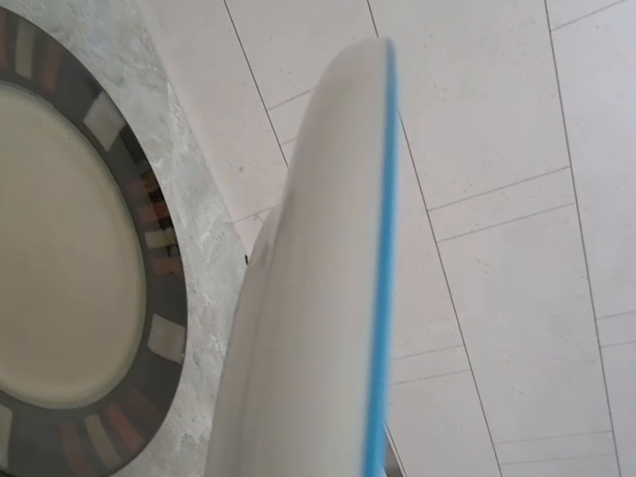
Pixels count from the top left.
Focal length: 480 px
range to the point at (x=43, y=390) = 19.7 cm
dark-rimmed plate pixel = (x=9, y=241)
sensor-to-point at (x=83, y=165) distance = 26.9 cm
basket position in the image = Not visible
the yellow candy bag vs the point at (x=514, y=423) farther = Not in this picture
